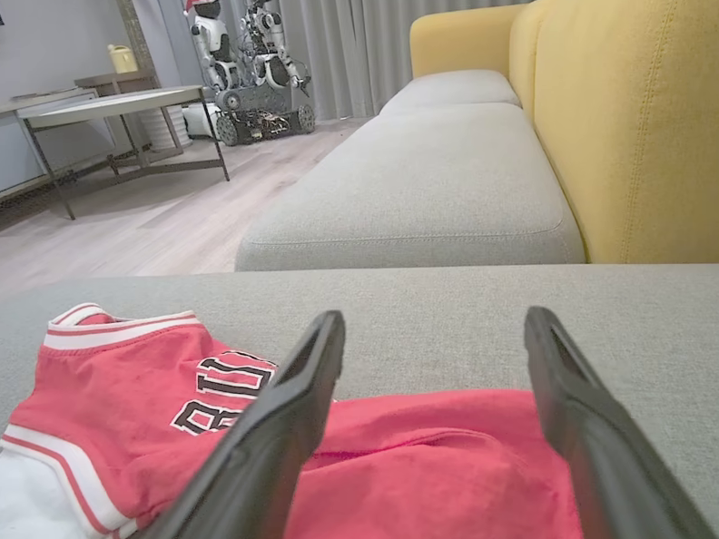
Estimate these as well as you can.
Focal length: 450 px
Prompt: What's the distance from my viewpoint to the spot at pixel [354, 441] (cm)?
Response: Its depth is about 23.2 centimetres.

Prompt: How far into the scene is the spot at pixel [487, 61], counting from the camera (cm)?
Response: Around 258.6 centimetres.

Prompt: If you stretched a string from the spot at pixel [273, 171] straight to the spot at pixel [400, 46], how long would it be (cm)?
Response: Approximately 171.4 centimetres.

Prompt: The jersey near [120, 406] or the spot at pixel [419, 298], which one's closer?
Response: Looks like the jersey near [120, 406].

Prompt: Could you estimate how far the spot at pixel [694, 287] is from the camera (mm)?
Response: I'd estimate 368 millimetres.

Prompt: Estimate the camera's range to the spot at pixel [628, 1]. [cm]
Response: About 52.2 centimetres from the camera.

